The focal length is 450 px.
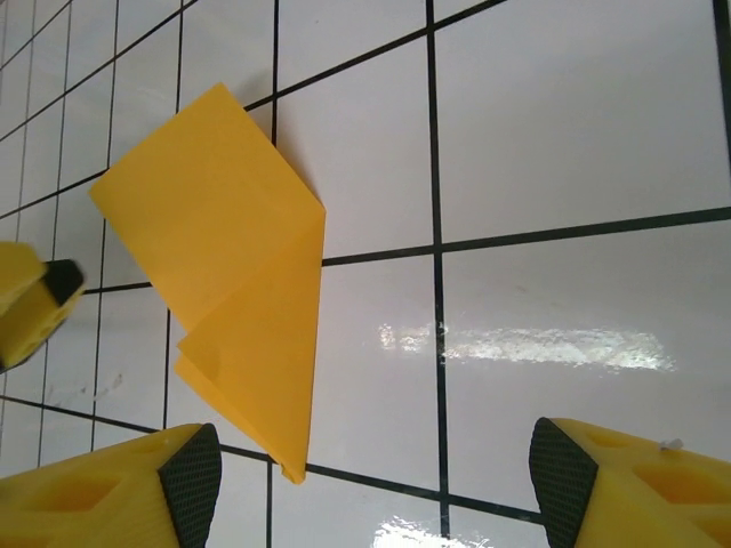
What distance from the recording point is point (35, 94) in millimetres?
489

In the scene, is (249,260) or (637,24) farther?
(249,260)

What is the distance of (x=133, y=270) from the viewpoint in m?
0.333

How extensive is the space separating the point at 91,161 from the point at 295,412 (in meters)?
0.316

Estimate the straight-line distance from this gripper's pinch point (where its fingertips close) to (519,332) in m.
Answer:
0.093

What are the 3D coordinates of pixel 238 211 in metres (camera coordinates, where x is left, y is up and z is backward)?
(0.065, 0.034, -0.232)

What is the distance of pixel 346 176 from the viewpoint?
22.2 cm

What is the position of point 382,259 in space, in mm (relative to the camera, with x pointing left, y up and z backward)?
(-8, 9, -206)

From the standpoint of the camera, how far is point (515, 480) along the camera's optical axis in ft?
0.536

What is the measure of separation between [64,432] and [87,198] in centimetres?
20.1

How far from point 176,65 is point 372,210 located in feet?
0.714

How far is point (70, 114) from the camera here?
0.428 metres

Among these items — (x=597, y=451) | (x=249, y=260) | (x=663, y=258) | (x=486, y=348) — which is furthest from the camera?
(x=249, y=260)

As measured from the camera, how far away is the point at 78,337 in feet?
1.239

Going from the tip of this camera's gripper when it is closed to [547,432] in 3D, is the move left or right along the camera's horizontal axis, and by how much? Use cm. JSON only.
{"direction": "right", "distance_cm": 3.3}

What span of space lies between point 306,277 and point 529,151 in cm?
11.8

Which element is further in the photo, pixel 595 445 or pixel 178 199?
pixel 178 199

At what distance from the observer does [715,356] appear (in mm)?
133

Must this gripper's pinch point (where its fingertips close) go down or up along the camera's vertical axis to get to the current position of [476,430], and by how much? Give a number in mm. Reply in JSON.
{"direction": "down", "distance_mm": 24}

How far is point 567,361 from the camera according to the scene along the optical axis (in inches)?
6.18

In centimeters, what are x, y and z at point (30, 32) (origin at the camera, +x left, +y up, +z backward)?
(38.4, 28.3, -51.4)

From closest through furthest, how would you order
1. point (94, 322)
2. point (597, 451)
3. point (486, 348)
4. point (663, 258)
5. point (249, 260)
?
point (597, 451) → point (663, 258) → point (486, 348) → point (249, 260) → point (94, 322)

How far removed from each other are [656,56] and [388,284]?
127 millimetres

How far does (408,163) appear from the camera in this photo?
0.202 metres

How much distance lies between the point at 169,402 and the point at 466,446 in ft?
0.672

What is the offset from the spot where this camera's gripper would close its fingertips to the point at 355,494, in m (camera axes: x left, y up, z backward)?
(0.006, -0.063, -0.110)
